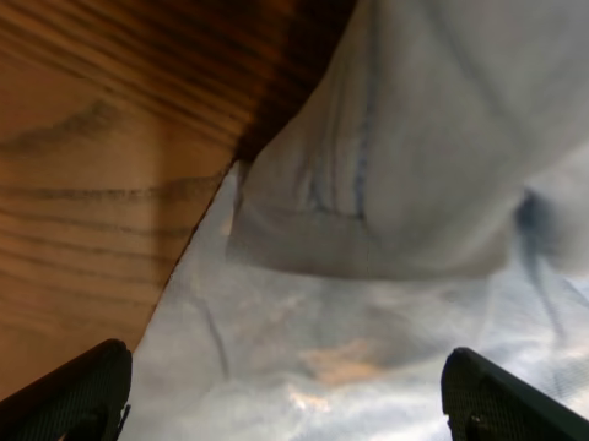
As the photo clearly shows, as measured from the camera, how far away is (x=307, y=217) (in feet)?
0.312

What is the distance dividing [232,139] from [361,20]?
35 millimetres

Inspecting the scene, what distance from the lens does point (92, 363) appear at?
3.06 inches

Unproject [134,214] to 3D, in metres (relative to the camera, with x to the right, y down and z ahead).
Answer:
(-0.039, -0.001, 0.097)

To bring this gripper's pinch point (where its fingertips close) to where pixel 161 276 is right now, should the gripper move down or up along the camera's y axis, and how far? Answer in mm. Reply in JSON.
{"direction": "up", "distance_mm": 19}

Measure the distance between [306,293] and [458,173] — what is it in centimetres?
4.9

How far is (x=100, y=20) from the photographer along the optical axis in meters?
0.074

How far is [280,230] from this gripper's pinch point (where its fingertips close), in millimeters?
32

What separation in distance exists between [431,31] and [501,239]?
0.053 m

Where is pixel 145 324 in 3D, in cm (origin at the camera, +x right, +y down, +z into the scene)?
(-4.4, 3.1, 11.7)

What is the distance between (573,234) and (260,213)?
7.6 centimetres

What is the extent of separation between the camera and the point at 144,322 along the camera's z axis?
0.117 metres

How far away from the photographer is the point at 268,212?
9.5cm

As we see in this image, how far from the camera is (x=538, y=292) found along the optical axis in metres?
0.106

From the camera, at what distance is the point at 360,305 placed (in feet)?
0.360

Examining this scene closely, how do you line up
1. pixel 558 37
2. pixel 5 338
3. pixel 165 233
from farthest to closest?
pixel 5 338 > pixel 165 233 > pixel 558 37

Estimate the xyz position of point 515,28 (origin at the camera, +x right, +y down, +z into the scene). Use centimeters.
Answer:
(4.1, -3.5, 7.3)

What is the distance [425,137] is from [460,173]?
12mm

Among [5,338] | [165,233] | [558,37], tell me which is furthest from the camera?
[5,338]

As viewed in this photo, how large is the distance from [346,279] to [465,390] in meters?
0.037

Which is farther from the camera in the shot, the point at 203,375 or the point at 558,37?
the point at 203,375

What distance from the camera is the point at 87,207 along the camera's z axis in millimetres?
96

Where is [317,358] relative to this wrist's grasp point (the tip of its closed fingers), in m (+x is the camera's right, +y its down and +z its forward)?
(0.009, 0.008, 0.027)

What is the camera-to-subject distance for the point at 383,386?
0.128 metres

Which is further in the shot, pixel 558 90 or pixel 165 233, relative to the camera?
pixel 165 233

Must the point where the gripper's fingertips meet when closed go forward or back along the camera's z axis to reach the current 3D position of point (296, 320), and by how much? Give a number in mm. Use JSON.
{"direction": "forward", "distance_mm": 19}

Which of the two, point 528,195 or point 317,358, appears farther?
point 317,358
